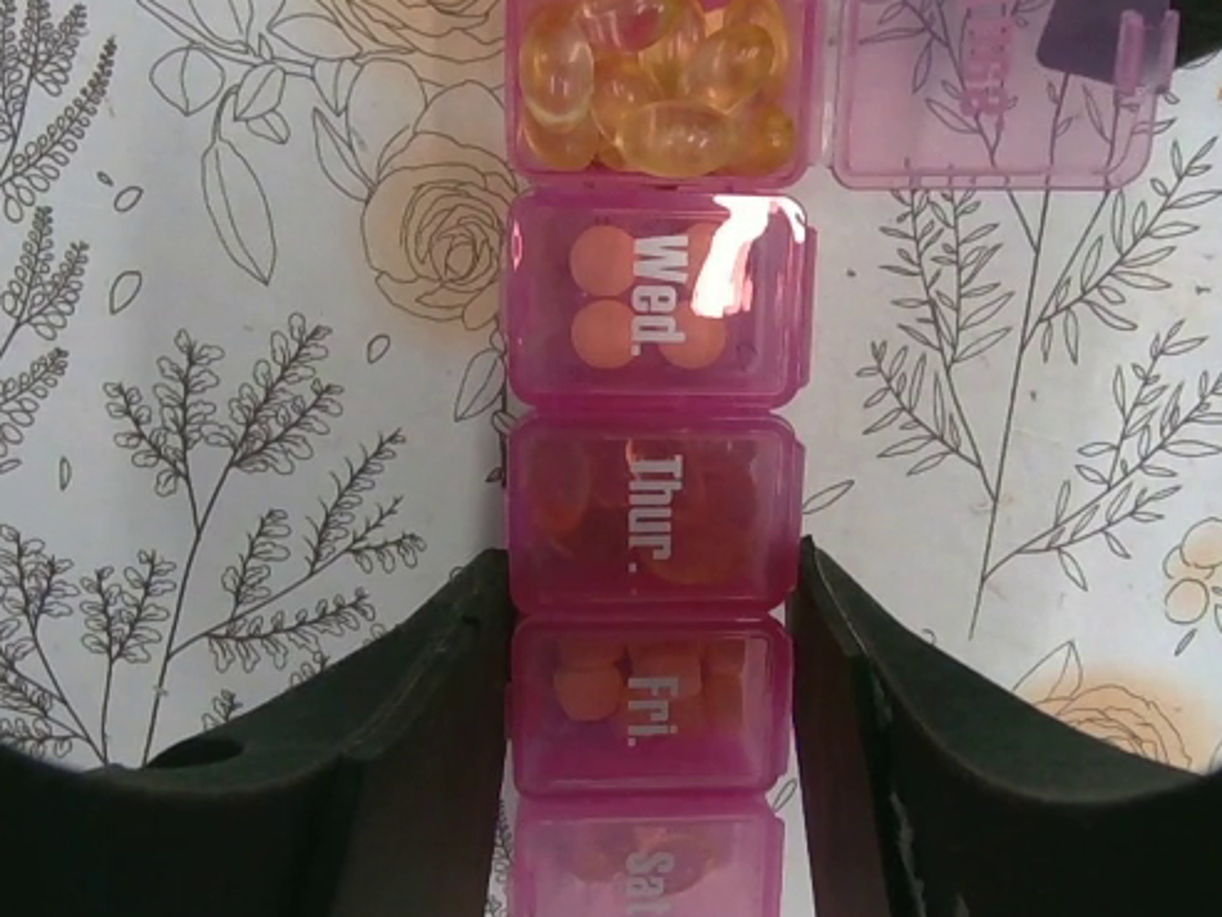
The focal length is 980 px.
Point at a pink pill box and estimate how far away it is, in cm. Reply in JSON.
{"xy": [654, 880], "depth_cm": 14.1}
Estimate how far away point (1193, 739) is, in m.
0.171
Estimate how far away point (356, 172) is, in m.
0.140
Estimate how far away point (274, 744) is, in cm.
7.6
